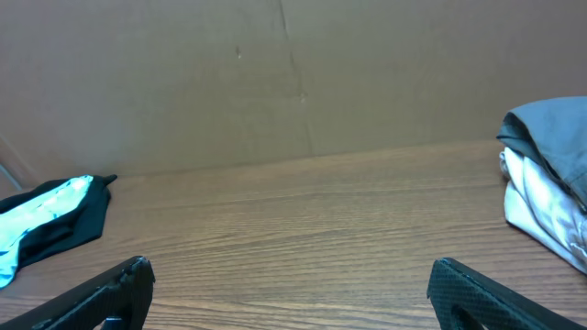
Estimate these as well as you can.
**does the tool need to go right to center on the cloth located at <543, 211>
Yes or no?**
yes

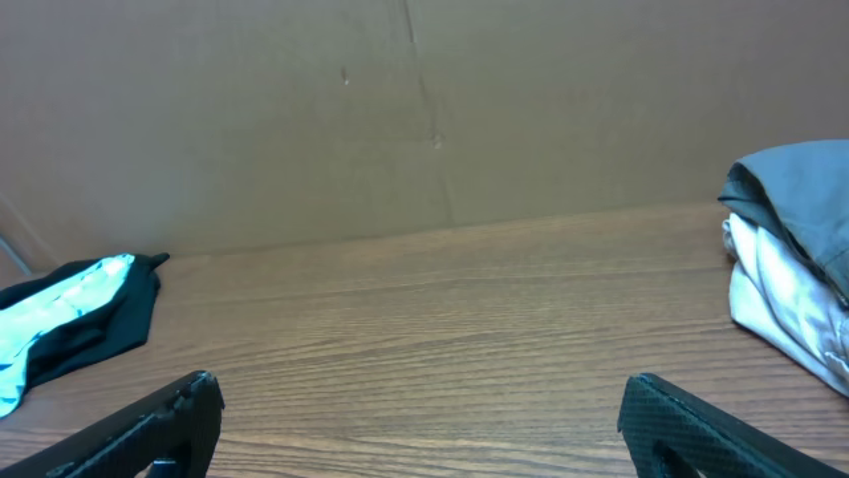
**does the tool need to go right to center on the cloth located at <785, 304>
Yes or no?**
yes

